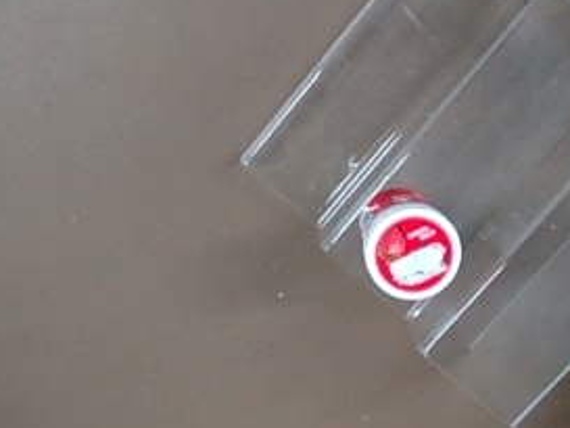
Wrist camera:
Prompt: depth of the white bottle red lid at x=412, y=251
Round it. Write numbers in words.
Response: forty-one centimetres

